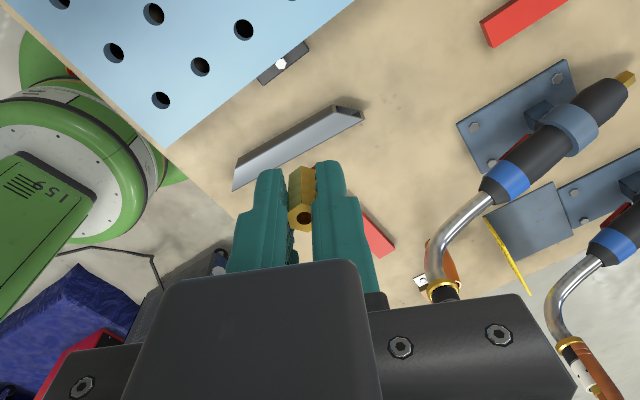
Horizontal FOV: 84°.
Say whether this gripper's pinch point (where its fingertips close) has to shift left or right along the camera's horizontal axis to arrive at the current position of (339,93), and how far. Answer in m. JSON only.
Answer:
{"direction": "right", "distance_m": 0.028}

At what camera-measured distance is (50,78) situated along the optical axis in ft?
2.92

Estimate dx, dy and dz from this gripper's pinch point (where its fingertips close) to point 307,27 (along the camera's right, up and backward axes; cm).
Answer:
(-0.3, 13.8, -13.7)

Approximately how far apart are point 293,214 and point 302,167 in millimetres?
29

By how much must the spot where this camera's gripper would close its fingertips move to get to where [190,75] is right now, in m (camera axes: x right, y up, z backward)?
(-0.106, 0.105, -0.155)

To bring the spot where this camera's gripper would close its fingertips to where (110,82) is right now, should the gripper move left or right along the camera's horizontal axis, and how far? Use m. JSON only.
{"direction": "left", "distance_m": 0.177}

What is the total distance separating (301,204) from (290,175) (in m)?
0.03

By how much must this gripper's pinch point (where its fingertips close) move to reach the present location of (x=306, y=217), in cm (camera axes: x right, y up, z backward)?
(0.1, -1.1, 0.9)

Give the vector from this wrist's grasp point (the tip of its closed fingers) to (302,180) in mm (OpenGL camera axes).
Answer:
(0, 5, 5)

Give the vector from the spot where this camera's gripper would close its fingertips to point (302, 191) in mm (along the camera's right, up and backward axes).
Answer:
(0, 0, 12)

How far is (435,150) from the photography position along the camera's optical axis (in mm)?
419

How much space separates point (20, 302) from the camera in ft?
5.84

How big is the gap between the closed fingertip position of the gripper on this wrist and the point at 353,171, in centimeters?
27.9

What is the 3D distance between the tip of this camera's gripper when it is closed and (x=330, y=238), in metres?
0.05

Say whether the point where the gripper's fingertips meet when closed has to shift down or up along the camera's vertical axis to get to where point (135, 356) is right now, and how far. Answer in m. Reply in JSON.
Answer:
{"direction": "down", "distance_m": 0.035}

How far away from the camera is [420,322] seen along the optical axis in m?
0.07

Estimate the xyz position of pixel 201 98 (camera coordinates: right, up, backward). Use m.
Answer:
(-0.108, 0.092, -0.325)

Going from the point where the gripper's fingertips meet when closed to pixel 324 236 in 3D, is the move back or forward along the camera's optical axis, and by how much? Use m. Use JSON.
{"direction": "back", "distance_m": 0.048}

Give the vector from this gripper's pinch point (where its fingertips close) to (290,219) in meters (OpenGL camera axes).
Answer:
(-0.005, -0.011, 0.015)
